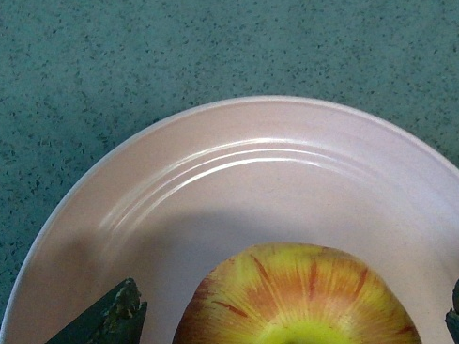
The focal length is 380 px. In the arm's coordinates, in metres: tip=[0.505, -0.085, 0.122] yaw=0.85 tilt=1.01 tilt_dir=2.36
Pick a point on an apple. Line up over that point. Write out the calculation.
Apple: at (292, 335)
Where the gripper would land: (288, 283)
Error right in the image ≈ -0.001 m
Error up in the image ≈ -0.014 m
Image right, in the arm's axes = (cos(yaw), sin(yaw)) = (cos(0.85), sin(0.85)) = (0.660, 0.751)
Image up, in the arm's axes = (-sin(yaw), cos(yaw)) = (-0.751, 0.660)
Move = error right × image right + error up × image up = -0.001 × (0.660, 0.751) + (-0.014) × (-0.751, 0.660) = (0.010, -0.010) m
Goal = tip + move = (0.505, -0.085) + (0.010, -0.010) = (0.515, -0.095) m
Distance to move = √(0.010² + (-0.010)²) = 0.014 m
Lined up before moving (within 0.02 m)? 0.014 < 0.02, so yes
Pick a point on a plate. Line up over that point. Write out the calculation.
Plate: at (225, 176)
Where the gripper would land: (288, 283)
Error right in the image ≈ -0.018 m
Error up in the image ≈ 0.064 m
Image right, in the arm's axes = (cos(yaw), sin(yaw)) = (cos(0.85), sin(0.85)) = (0.660, 0.751)
Image up, in the arm's axes = (-sin(yaw), cos(yaw)) = (-0.751, 0.660)
Move = error right × image right + error up × image up = -0.018 × (0.660, 0.751) + 0.064 × (-0.751, 0.660) = (-0.060, 0.029) m
Goal = tip + move = (0.505, -0.085) + (-0.060, 0.029) = (0.445, -0.056) m
Distance to move = √((-0.060)² + 0.029²) = 0.067 m
Lined up before moving (within 0.02 m)? 0.067 ≥ 0.02, so no
